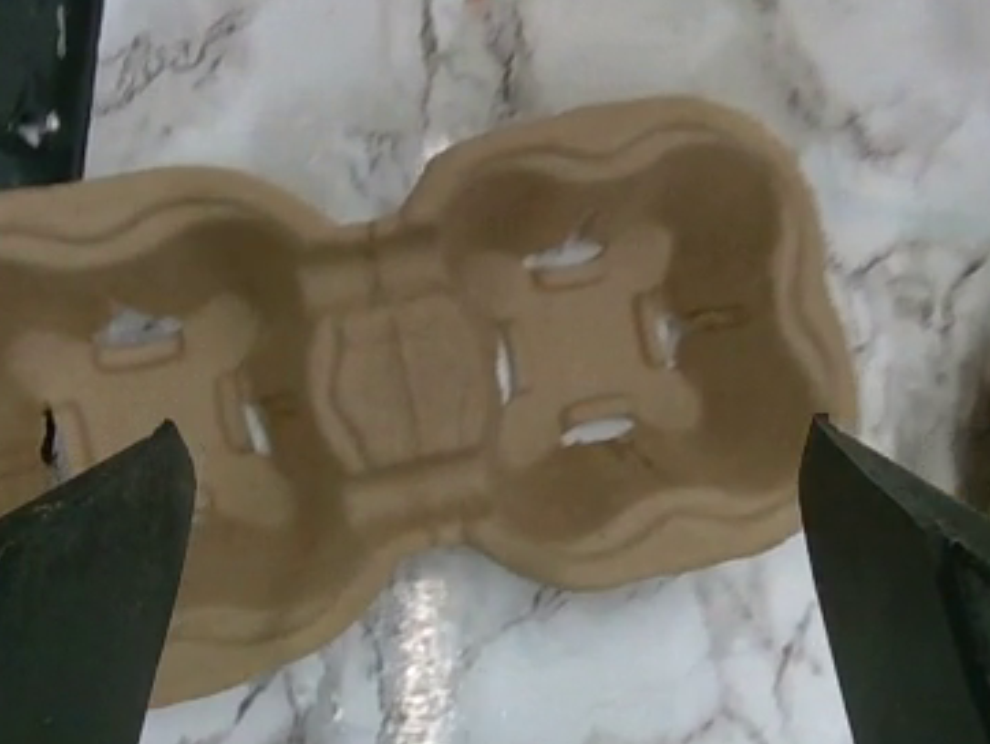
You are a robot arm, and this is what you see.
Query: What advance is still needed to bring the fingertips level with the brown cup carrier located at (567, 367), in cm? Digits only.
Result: 8.9
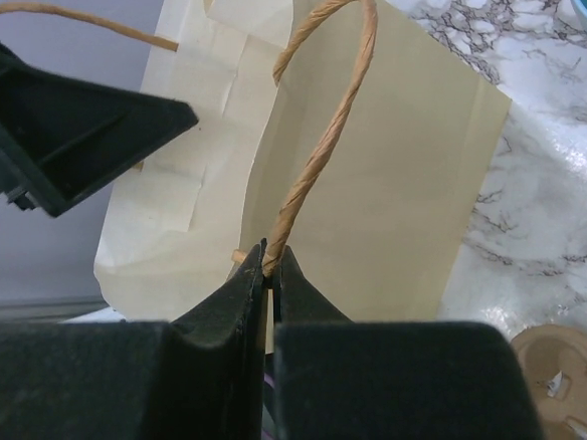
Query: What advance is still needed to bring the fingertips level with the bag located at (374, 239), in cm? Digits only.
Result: 7.6
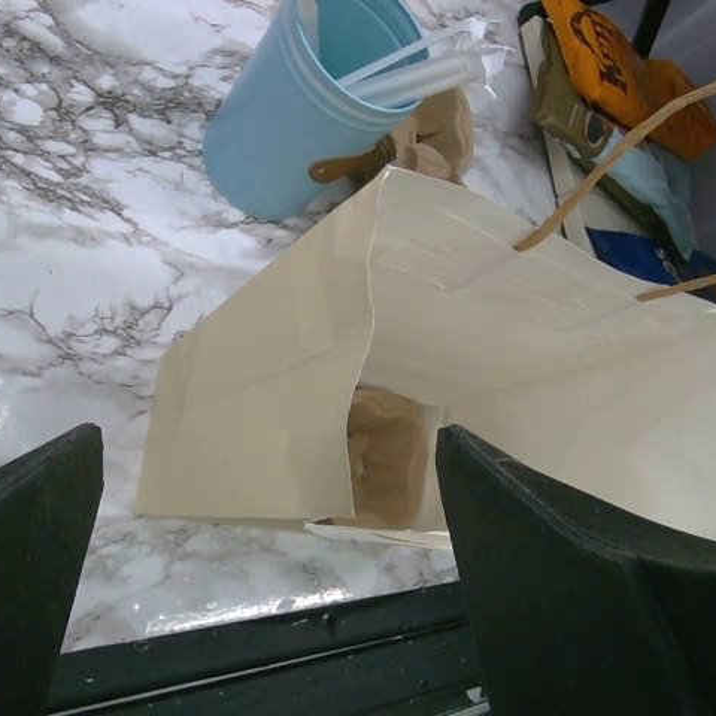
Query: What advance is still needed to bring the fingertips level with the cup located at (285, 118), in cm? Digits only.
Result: 28.5
